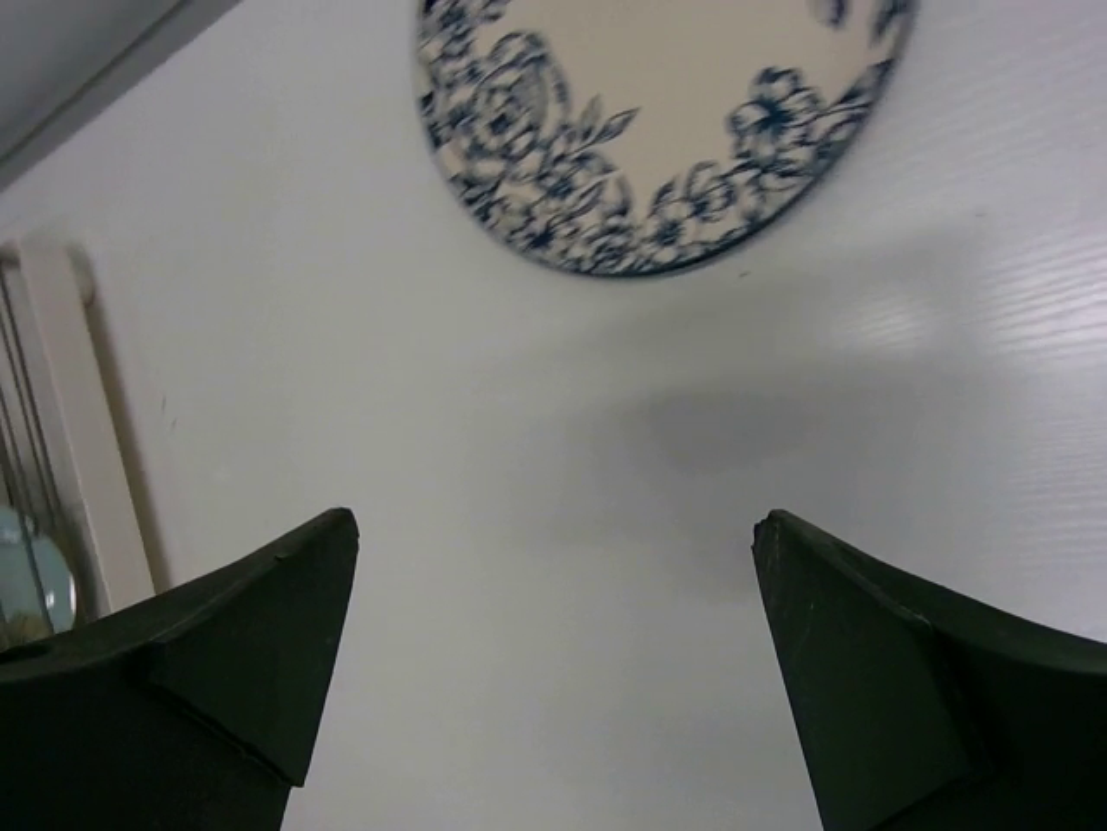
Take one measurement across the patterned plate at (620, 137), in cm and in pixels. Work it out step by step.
Physical size: about 18.9 cm
Opposite edges: (429, 138), (850, 138)
Apparent size = 850 - 429 = 421 px
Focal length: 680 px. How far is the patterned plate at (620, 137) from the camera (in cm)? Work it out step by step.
Depth = focal length * physical size / apparent size = 680 * 18.9 / 421 = 30.5 cm
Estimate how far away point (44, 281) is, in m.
0.483
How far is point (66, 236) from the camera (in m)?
0.530
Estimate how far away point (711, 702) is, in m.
0.319
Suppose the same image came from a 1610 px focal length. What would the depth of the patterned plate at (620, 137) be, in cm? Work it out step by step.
Depth = focal length * physical size / apparent size = 1610 * 18.9 / 421 = 72.3 cm
